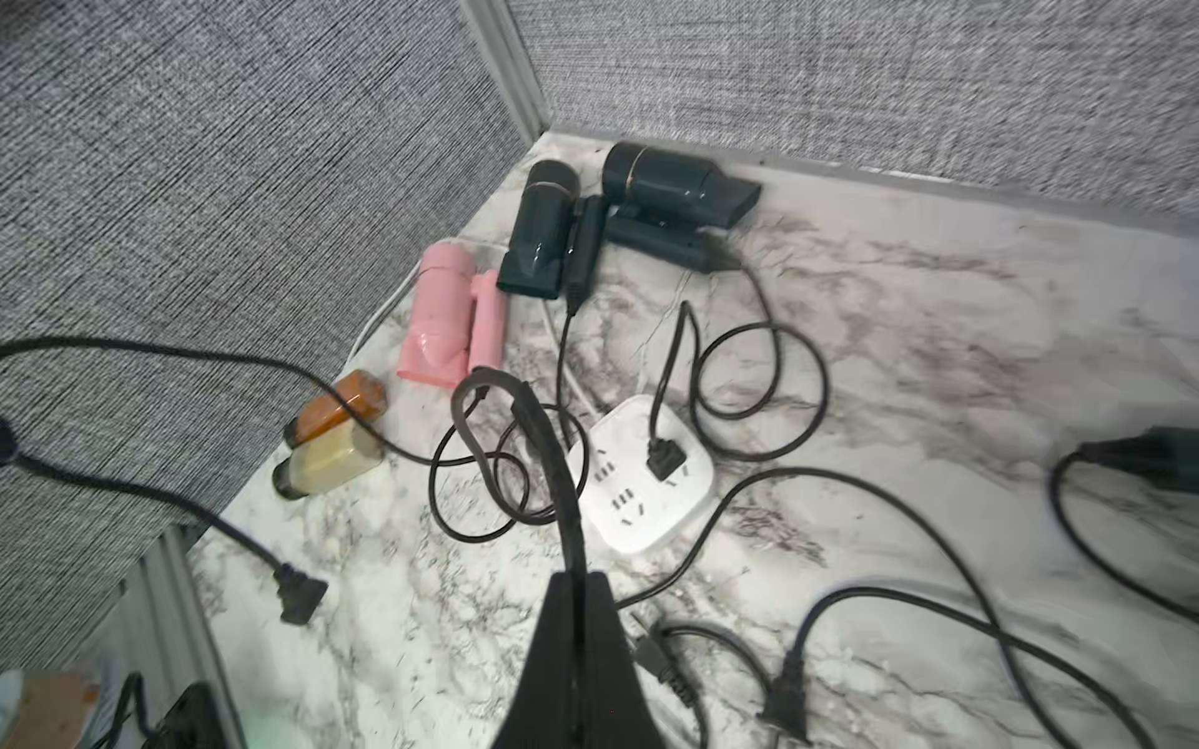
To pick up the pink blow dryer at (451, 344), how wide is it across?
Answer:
Roughly 10.0 cm.
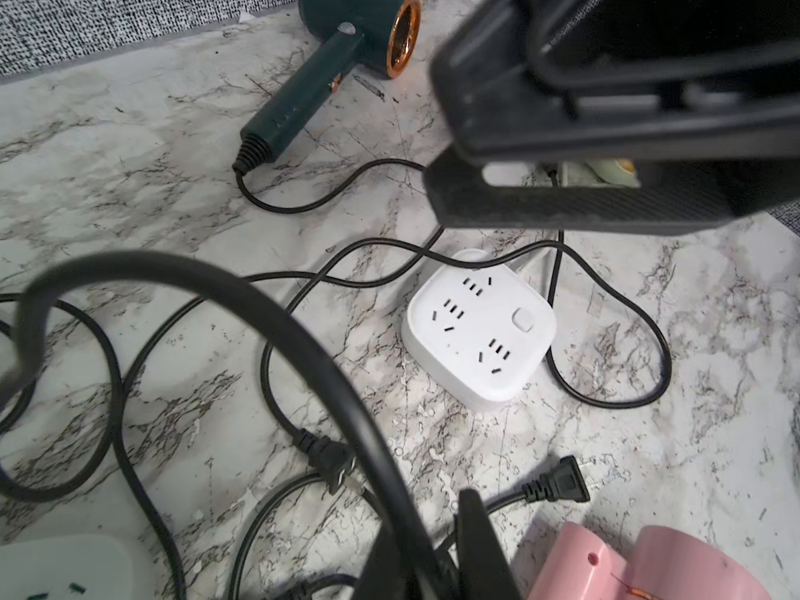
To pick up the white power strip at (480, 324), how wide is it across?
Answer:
Roughly 9.4 cm.
